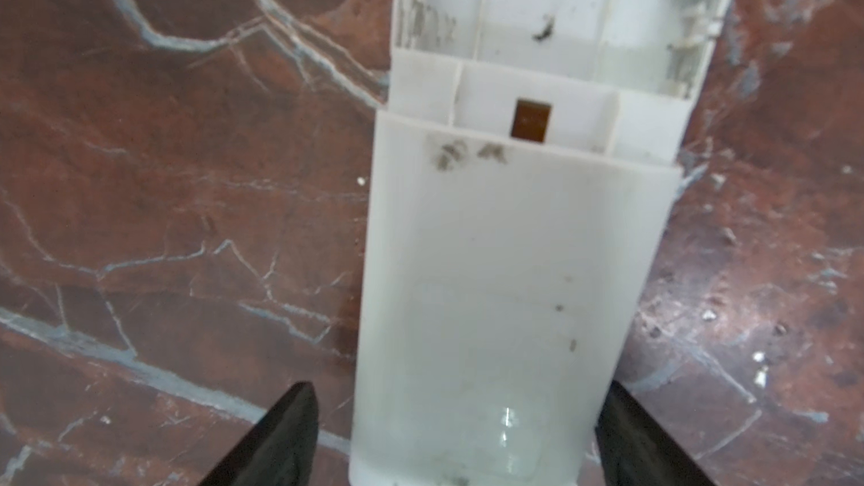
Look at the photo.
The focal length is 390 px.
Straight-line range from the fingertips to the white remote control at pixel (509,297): 1.6 in.
